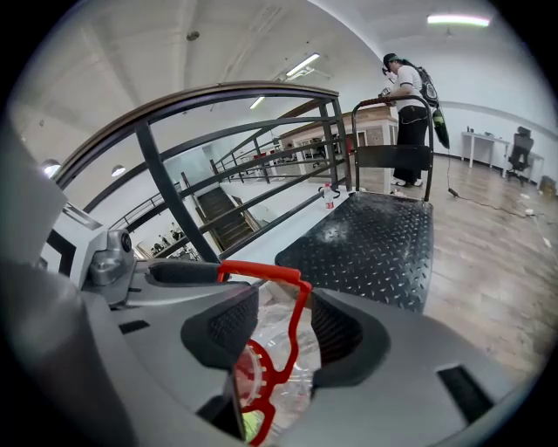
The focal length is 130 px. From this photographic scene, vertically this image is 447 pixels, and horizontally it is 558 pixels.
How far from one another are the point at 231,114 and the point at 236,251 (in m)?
6.557

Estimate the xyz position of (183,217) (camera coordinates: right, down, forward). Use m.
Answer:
(-0.408, -0.027, 0.480)

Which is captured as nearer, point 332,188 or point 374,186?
point 332,188

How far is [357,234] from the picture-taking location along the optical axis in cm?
57.5

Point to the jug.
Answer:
(292, 350)

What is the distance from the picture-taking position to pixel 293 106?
4.217 meters

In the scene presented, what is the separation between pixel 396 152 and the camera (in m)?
0.580

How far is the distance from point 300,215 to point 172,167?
6.628 meters

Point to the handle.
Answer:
(262, 273)

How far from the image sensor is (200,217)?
3.790 meters

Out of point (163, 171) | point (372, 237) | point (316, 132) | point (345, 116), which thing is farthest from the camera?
point (345, 116)

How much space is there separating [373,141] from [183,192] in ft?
15.883

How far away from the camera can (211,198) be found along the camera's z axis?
17.371 feet

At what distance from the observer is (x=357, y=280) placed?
0.395m

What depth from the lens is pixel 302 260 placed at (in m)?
0.546

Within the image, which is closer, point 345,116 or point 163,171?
point 163,171

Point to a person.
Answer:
(411, 127)

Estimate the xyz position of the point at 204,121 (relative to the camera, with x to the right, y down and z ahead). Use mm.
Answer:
(-3179, -4254, 4210)

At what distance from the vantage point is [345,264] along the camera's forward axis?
0.466 metres

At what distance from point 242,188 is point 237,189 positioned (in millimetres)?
565
